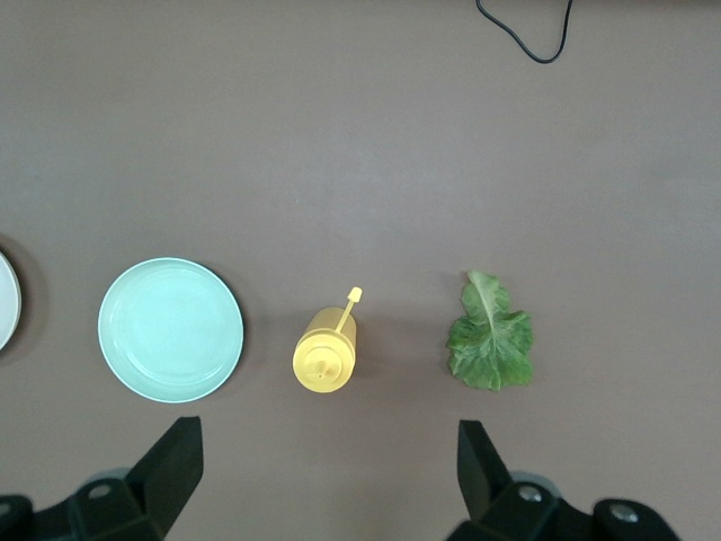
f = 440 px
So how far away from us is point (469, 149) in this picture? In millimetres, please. Roughly 578 mm from the viewpoint.
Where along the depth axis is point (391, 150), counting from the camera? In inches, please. Around 22.8 in.
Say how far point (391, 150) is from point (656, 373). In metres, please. I get 0.474 m.
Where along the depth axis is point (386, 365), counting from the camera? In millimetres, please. 603 mm.
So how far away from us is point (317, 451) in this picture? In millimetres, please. Somewhere near 614 mm.
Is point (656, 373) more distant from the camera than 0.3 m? Yes.
